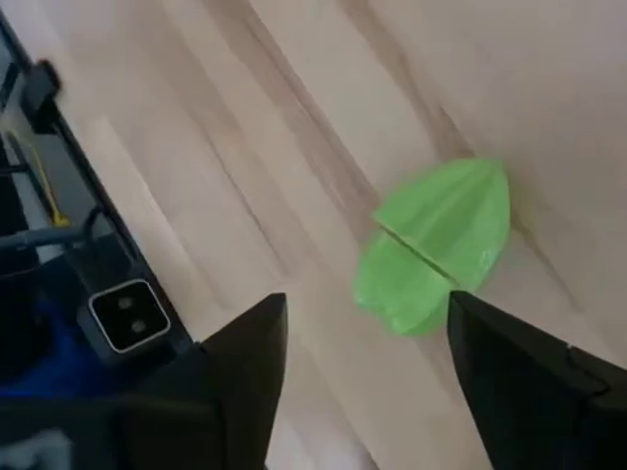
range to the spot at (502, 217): 155 millimeters
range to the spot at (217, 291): 285 millimeters
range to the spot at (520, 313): 182 millimeters
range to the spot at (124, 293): 295 millimeters
